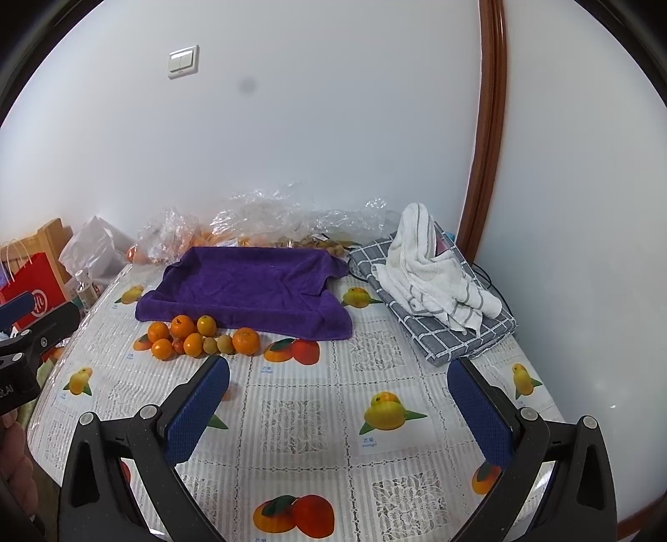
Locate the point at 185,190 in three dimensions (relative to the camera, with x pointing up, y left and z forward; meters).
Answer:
(0.251, 0.412, 0.573)

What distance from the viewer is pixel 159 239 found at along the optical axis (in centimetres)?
51.4

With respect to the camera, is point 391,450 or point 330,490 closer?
point 330,490

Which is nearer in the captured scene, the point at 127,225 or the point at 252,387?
the point at 252,387

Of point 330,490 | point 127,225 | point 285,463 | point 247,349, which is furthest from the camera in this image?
point 127,225

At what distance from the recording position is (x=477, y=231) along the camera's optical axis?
641 mm

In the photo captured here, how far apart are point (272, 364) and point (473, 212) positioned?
63.3cm

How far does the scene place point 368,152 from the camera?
566 millimetres

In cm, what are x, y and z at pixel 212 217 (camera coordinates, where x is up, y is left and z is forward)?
(16.7, 32.1, 58.5)

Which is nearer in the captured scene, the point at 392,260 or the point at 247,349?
the point at 247,349

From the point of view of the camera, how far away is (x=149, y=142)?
47.9cm

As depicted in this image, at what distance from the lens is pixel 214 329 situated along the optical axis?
365 mm

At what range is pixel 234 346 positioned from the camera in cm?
34.1

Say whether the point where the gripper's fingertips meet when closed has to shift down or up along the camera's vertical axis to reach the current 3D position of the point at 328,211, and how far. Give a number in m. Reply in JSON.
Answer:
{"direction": "up", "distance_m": 0.194}

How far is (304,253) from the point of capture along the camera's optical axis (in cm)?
54.5

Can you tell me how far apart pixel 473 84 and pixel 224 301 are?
0.792 meters

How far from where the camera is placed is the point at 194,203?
1.961ft

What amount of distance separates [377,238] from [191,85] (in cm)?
62.8

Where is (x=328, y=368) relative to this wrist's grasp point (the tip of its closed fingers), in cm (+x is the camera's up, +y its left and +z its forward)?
(-8.2, 1.4, 21.7)

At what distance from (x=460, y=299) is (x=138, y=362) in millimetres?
537

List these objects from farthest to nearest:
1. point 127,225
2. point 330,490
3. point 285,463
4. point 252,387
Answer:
point 127,225
point 252,387
point 285,463
point 330,490

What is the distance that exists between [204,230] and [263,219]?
15.8cm

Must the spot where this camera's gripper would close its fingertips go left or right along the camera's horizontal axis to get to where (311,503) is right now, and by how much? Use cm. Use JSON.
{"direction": "left", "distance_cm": 2.8}

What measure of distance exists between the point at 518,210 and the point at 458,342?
37.3cm

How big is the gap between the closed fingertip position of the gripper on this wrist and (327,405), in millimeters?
204

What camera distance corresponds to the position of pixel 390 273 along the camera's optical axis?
463mm

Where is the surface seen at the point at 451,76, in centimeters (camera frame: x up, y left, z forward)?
(52.6, -28.7, 44.5)
